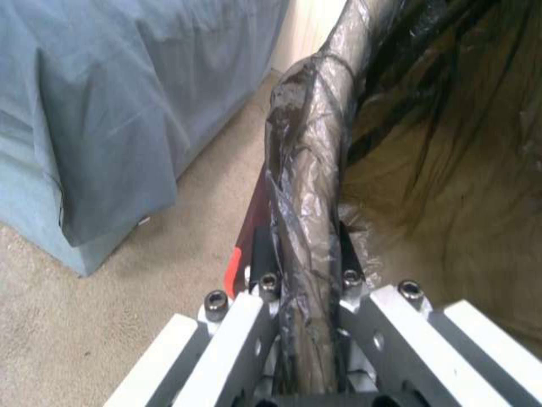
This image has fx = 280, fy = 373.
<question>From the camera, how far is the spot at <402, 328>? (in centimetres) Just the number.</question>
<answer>7.7</answer>
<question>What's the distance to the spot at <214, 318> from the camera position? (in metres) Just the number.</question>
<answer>0.096</answer>
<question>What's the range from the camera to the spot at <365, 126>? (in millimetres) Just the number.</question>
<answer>189</answer>
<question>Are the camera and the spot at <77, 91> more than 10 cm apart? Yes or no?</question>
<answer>Yes.</answer>
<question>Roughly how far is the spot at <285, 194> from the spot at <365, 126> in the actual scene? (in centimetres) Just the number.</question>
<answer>10.2</answer>
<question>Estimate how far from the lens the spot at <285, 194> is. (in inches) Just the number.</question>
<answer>4.5</answer>
